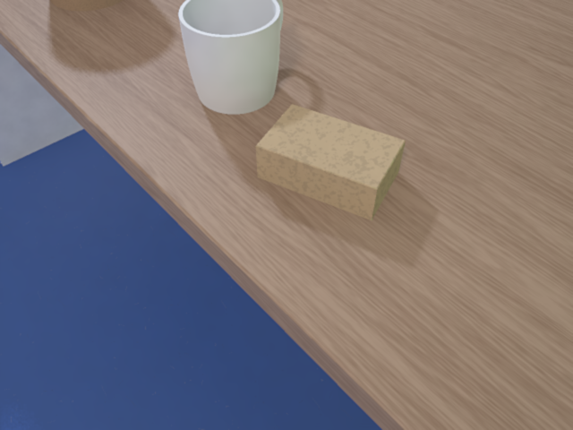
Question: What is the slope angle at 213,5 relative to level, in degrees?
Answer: Around 89°

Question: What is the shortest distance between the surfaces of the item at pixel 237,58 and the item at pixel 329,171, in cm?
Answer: Around 4.5 centimeters

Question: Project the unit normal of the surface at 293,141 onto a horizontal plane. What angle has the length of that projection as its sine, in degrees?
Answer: Around 0°

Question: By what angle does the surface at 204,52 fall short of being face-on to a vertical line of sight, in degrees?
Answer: Around 89°

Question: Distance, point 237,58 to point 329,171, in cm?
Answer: Around 13.5 centimeters

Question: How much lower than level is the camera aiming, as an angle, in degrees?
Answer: Around 49°

